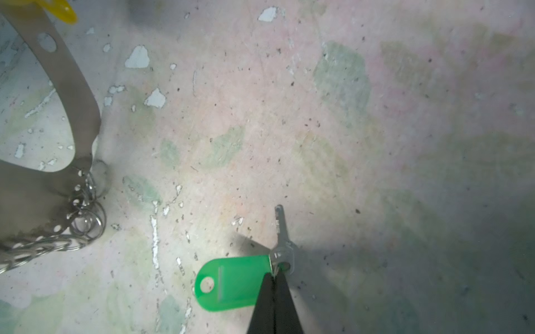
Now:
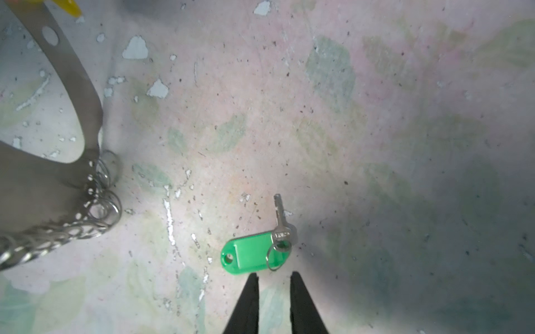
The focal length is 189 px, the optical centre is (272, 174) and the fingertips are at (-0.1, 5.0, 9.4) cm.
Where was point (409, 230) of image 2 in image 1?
[440, 278]
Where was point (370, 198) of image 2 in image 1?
[388, 233]
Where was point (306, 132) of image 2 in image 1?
[311, 148]
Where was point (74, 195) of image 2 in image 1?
[60, 204]
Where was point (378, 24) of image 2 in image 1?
[399, 28]
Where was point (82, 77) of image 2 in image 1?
[81, 85]
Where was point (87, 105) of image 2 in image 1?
[83, 113]
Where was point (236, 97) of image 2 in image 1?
[234, 108]
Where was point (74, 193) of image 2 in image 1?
[60, 202]
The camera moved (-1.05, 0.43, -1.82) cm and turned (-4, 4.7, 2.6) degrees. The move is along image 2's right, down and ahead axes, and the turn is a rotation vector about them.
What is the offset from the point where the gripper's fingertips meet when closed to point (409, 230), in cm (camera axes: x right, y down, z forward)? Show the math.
Match in image 1: (440, 278)
Lens distortion: small, but non-square pixels can throw off triangulation
Depth ≈ 12.4 cm
Right of the camera ≈ 9.0 cm
Down from the camera ≈ 3.4 cm
Offset = (right, down, depth) − fingertips = (9.0, 3.4, 12.4) − (-0.1, 5.0, 9.4) = (9.1, -1.6, 3.0) cm
Between the fingers? no
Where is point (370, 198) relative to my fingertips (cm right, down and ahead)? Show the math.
Match in image 1: (388, 233)
Lens distortion: small, but non-square pixels can throw off triangulation
Depth ≈ 12.7 cm
Right of the camera = (x − centre x) × depth / focal length = (370 − 272) × 12.7 / 189 = 6.6 cm
Down from the camera = (y − centre y) × depth / focal length = (198 − 174) × 12.7 / 189 = 1.6 cm
Offset = (right, down, depth) − fingertips = (6.6, 1.6, 12.7) − (-0.1, 5.0, 9.4) = (6.7, -3.4, 3.3) cm
Between the fingers? no
